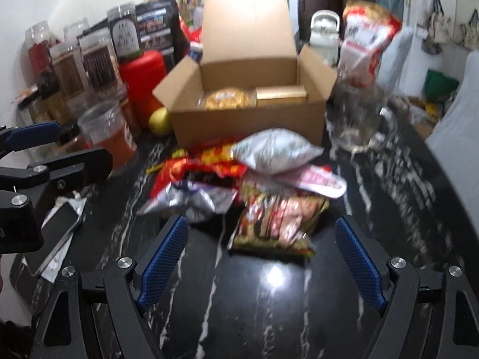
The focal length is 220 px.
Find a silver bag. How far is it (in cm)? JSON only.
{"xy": [275, 151], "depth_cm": 25.2}
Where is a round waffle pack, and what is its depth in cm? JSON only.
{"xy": [225, 99], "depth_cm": 43.9}
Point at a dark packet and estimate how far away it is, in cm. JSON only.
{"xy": [281, 223], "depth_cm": 21.5}
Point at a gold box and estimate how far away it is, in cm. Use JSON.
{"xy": [281, 93], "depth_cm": 42.4}
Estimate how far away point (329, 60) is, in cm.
66.4
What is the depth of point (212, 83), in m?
0.504
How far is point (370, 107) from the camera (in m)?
0.279
